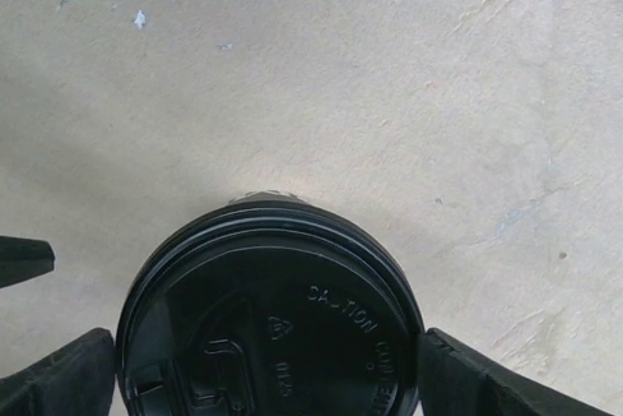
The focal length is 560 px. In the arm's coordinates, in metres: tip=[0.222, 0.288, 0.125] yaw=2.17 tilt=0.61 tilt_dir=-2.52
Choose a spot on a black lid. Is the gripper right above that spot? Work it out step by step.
Black lid: at (270, 326)
Going straight down, the gripper lands at: (265, 339)
Error right in the picture ≈ 0.001 m
Error up in the picture ≈ 0.007 m
Picture right, in the arm's axes = (cos(yaw), sin(yaw)) = (cos(2.17), sin(2.17)) = (-0.564, 0.826)
Picture up, in the arm's axes = (-sin(yaw), cos(yaw)) = (-0.826, -0.564)
Move = error right * picture right + error up * picture up = 0.001 * (-0.564, 0.826) + 0.007 * (-0.826, -0.564) = (-0.006, -0.003) m
Target = tip + move = (0.222, 0.288) + (-0.006, -0.003) = (0.216, 0.285) m
Length of the move = sqrt((-0.006)^2 + (-0.003)^2) = 0.007 m
Lined up (within 0.02 m)? 0.007 < 0.02, so yes
